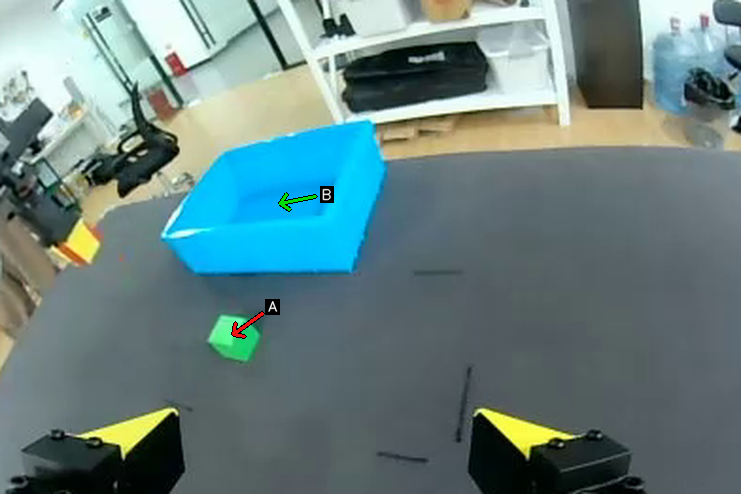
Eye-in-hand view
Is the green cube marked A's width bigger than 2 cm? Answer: Yes.
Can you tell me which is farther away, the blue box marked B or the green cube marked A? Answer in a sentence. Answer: The blue box is farther.
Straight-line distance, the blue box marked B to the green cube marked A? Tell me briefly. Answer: Approximately 21.8 cm.
